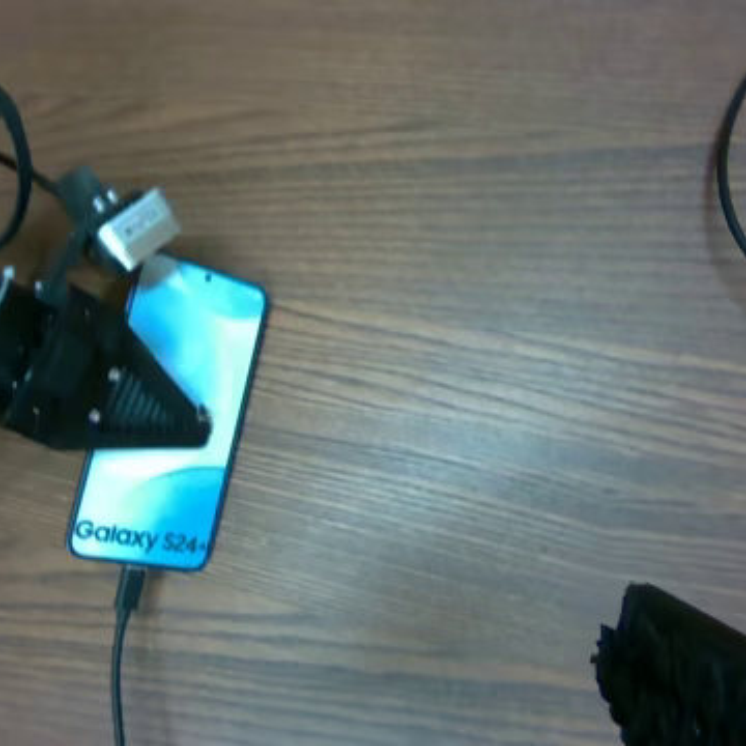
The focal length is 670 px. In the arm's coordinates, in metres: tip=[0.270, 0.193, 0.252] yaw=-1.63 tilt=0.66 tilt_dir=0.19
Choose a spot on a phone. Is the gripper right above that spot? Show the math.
Phone: at (148, 504)
Spot straight below the gripper: (390, 540)
Gap right in the picture: about -0.122 m
Gap up in the picture: about 0.017 m
Picture right, in the arm's axes = (cos(yaw), sin(yaw)) = (cos(-1.63), sin(-1.63)) = (-0.059, -0.998)
Picture up, in the arm's axes = (-sin(yaw), cos(yaw)) = (0.998, -0.059)
Move = gap right * picture right + gap up * picture up = -0.122 * (-0.059, -0.998) + 0.017 * (0.998, -0.059) = (0.024, 0.121) m
Target = tip + move = (0.270, 0.193) + (0.024, 0.121) = (0.294, 0.314) m
Length of the move = sqrt(0.024^2 + 0.121^2) = 0.123 m
Lined up (within 0.02 m)? 0.123 >= 0.02, so no
